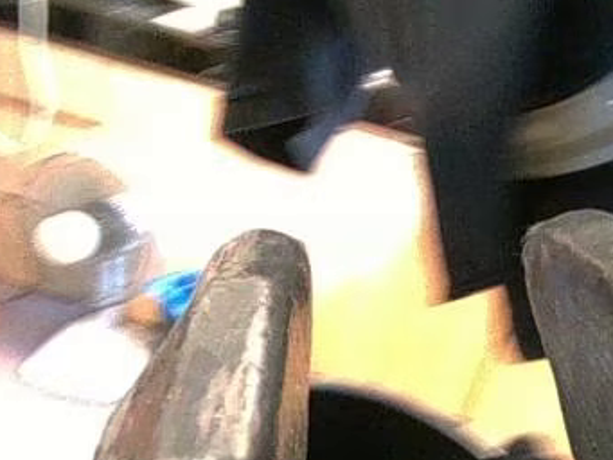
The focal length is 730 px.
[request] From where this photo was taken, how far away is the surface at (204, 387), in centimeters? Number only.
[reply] 6.2
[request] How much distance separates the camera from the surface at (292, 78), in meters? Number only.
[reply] 0.564
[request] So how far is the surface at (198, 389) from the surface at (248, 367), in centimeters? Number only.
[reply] 0.5
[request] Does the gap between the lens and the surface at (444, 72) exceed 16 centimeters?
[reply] yes
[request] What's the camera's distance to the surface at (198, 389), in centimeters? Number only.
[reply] 6.2
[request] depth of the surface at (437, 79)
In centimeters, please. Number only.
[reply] 32.6
